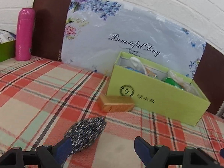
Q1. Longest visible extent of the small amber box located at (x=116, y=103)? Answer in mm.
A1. Approximately 89 millimetres.

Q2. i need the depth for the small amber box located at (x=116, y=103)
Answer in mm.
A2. Close to 302 millimetres.

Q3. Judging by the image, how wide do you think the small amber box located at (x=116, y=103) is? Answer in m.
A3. My estimate is 0.038 metres.

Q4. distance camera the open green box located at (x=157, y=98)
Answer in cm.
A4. About 32.8 centimetres.

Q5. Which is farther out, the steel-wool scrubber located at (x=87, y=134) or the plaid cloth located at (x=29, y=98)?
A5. That's the plaid cloth.

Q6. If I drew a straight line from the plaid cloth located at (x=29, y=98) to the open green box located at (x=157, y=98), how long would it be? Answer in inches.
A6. Close to 11.9 inches.

